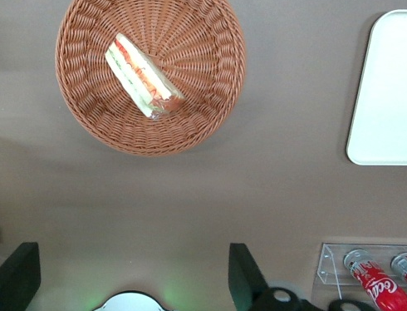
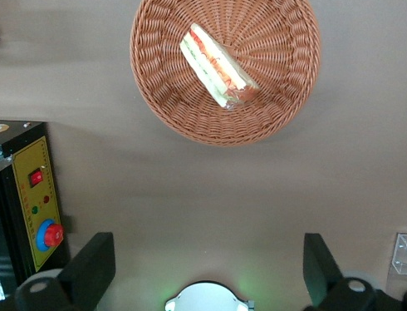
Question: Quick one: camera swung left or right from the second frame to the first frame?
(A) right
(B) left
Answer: A

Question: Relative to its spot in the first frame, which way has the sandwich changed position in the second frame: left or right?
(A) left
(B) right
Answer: B

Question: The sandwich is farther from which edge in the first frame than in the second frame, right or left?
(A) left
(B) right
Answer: B

